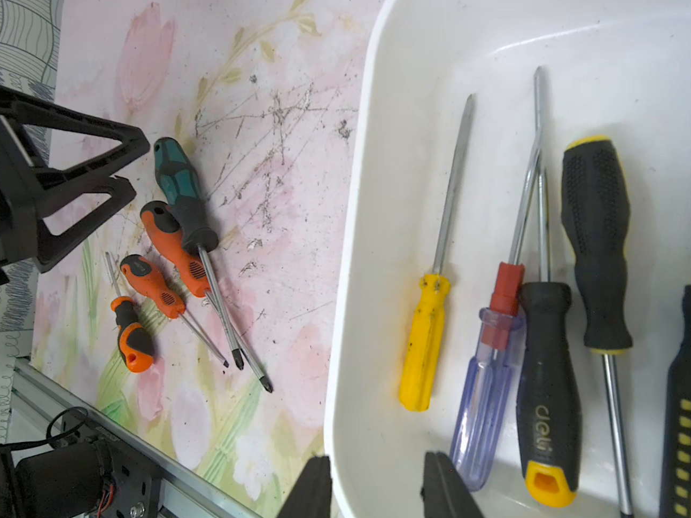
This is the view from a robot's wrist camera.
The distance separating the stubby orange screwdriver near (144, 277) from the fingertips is 32 cm.
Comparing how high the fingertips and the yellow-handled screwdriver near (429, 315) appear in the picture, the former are lower.
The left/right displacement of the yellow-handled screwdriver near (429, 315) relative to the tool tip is 3 cm right.
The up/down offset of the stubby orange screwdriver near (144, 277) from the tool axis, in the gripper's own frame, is 7 cm down.
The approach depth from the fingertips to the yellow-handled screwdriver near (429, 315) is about 10 cm.
